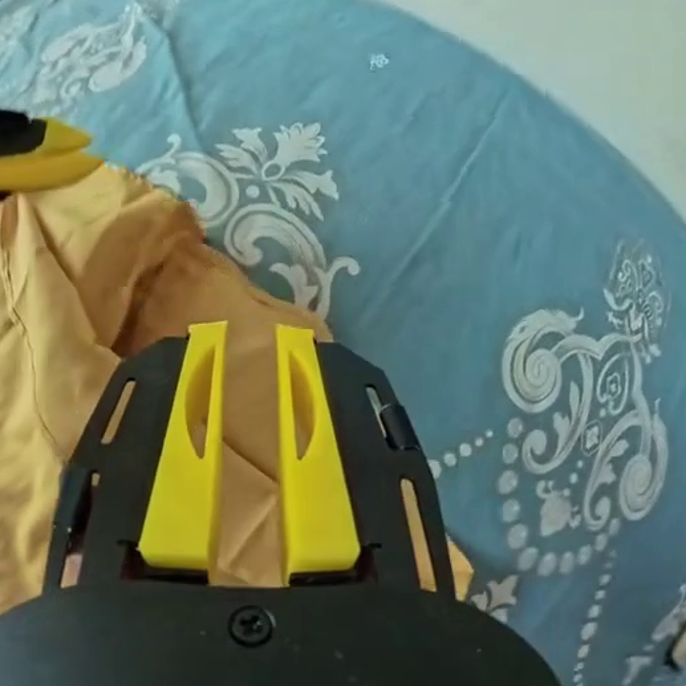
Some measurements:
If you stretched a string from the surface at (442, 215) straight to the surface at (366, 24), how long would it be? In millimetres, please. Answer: 323 mm
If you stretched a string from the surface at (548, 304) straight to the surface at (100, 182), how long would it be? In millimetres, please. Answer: 479 mm
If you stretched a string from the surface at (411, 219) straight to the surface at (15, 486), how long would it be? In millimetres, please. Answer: 461 mm
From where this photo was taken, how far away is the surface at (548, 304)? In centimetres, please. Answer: 34.8 cm
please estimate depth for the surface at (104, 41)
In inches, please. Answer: 15.3 in
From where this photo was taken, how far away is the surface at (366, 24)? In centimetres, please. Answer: 41.6 cm
